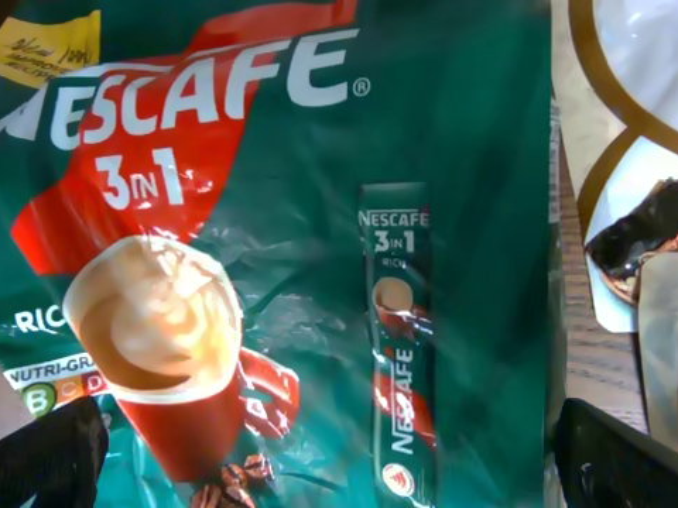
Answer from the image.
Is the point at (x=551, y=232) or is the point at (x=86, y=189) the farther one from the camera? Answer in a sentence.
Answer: That would be the point at (x=86, y=189).
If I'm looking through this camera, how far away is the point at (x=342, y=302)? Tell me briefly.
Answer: Around 10.2 centimeters.
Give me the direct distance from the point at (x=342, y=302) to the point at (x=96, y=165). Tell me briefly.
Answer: 8.2 centimeters
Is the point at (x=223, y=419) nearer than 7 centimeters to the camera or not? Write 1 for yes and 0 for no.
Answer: 0
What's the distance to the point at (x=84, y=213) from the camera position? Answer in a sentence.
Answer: Its depth is about 13.1 centimeters.
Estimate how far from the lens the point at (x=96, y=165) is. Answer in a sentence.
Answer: The camera is 12.8 centimeters from the point at (x=96, y=165).
